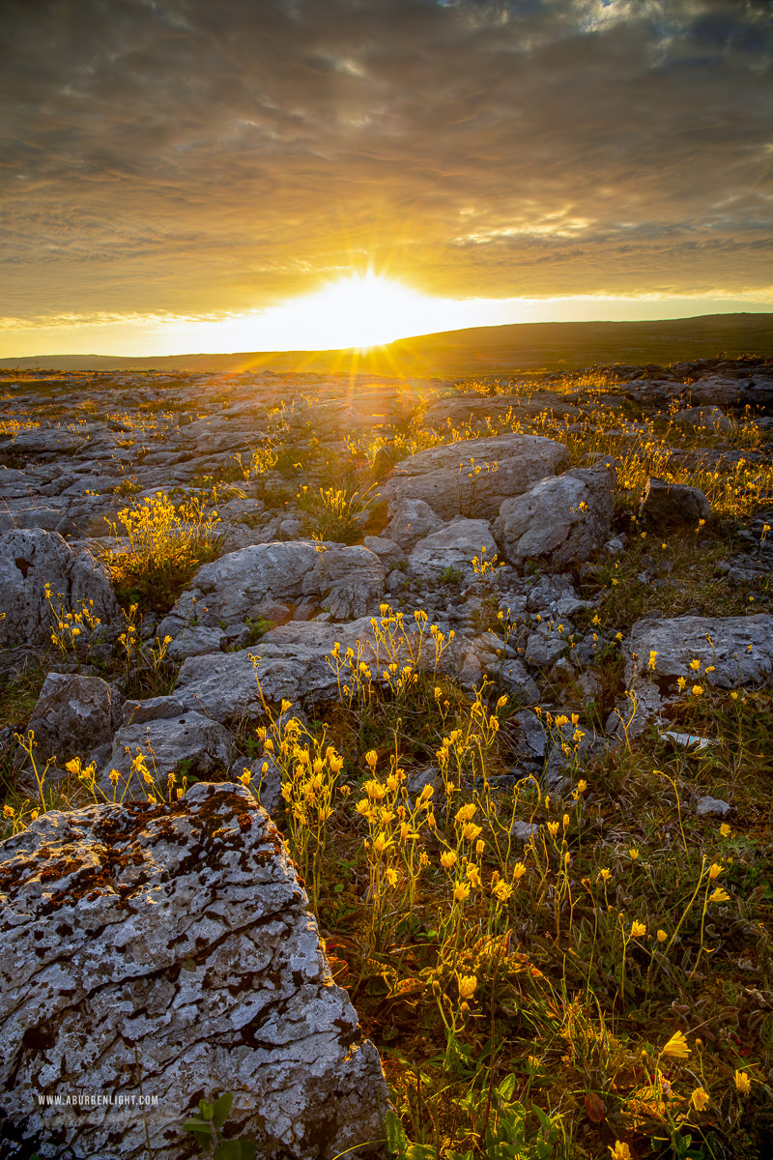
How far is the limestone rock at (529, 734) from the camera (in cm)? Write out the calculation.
Edges: (526, 709), (535, 759)
Actual size: about 41.2 cm
Size in the image = sqrt((535 - 526)^2 + (759 - 709)^2) = 51 px
Focal length: about 520 px
Depth = focal length * actual size / size in the image = 520 * 41.2 / 51 = 420.1 cm
